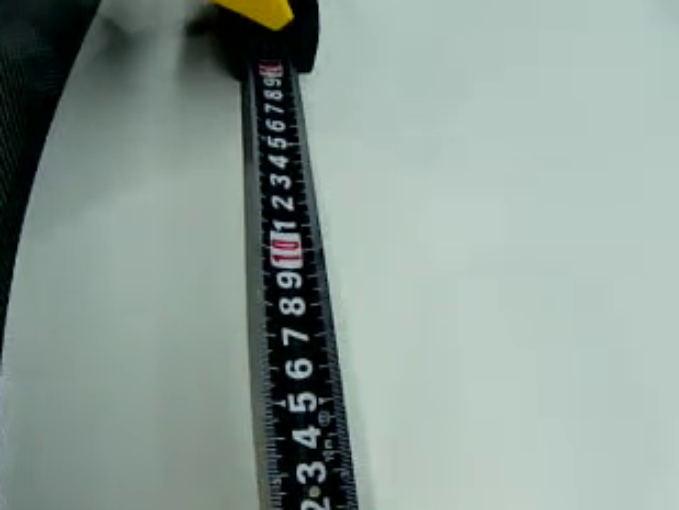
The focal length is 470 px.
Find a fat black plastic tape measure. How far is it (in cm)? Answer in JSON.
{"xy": [308, 475], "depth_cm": 12.1}
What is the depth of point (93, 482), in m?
0.13
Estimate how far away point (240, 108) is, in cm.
18.8
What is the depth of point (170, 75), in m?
0.20
